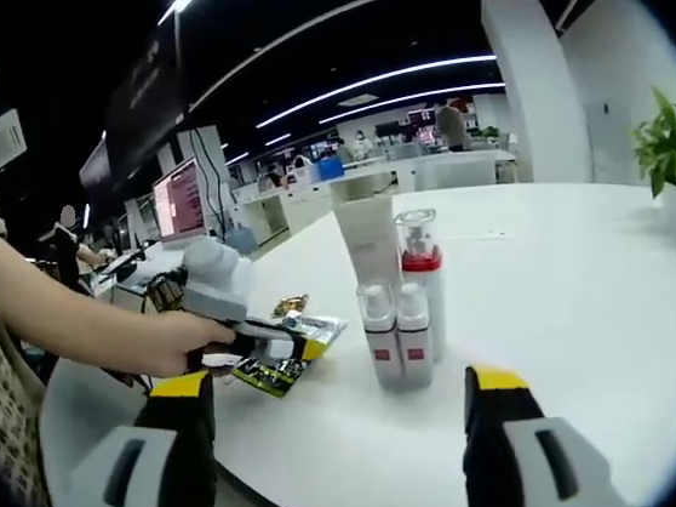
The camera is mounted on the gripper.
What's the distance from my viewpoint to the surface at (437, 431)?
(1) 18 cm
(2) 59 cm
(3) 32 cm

1

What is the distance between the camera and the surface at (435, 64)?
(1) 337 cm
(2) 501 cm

1

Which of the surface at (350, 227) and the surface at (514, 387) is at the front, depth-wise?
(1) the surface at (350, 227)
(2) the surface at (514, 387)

2

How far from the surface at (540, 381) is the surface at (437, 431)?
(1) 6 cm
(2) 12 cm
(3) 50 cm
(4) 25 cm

2

